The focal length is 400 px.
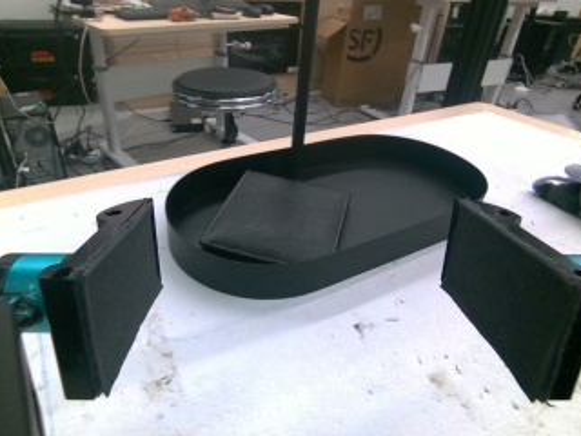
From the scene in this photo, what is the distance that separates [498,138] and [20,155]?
151.8 centimetres

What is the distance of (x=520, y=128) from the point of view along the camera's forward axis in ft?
1.941

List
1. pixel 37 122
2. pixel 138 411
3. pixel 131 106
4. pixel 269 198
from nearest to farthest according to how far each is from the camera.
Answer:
pixel 138 411
pixel 269 198
pixel 37 122
pixel 131 106

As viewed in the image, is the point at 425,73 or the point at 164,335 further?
the point at 425,73

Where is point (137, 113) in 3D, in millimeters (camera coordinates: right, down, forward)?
(-919, -625, 2303)

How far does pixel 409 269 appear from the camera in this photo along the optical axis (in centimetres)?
29.9

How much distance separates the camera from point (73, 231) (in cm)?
30.7

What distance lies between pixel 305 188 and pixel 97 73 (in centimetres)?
158.7

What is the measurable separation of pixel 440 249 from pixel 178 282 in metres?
0.205

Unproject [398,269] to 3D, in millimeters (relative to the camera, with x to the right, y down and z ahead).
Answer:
(80, 38, 298)

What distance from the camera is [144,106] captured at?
7.610ft

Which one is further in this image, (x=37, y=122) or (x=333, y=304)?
(x=37, y=122)

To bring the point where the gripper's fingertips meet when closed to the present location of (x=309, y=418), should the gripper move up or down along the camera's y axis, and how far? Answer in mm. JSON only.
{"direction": "down", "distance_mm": 92}

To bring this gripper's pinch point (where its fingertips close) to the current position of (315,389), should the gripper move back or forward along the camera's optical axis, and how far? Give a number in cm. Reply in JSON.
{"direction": "forward", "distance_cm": 9.5}

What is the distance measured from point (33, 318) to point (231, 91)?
1096 mm

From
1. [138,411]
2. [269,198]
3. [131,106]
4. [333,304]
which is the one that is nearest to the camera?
[138,411]

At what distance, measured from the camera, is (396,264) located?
11.92 inches

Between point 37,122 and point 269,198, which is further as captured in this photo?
point 37,122

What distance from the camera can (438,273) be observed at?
297mm

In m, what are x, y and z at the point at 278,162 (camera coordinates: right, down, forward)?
(-0.012, -0.055, 0.391)

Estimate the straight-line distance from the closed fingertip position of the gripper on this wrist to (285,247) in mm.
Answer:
177

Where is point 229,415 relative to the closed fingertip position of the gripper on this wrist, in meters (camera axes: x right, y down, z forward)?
(-0.033, 0.090, 0.079)

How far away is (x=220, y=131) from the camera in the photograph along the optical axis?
209.6 cm

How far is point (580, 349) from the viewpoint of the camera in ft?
0.236

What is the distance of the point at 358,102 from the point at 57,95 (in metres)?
1.924

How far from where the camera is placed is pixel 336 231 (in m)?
0.314

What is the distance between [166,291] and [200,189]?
11.9cm
